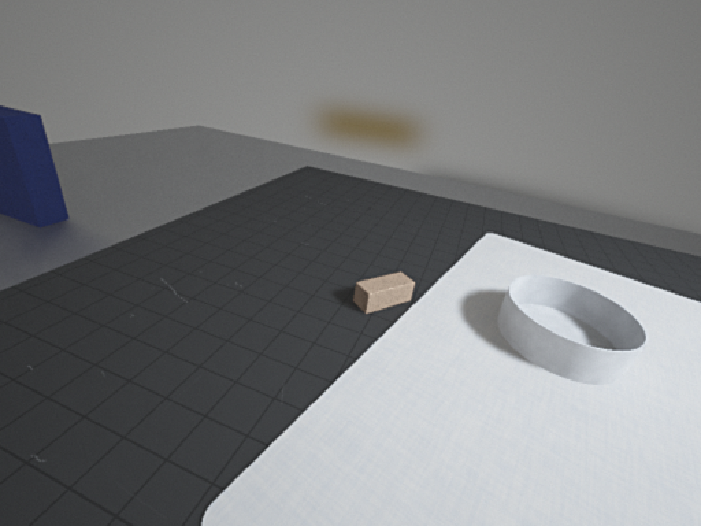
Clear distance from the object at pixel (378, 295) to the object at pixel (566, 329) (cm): 10.6 cm
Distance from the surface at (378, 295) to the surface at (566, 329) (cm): 23.5 cm
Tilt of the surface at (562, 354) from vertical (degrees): 2°
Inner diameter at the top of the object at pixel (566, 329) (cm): 13.5 cm
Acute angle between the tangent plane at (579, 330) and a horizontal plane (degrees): 0°
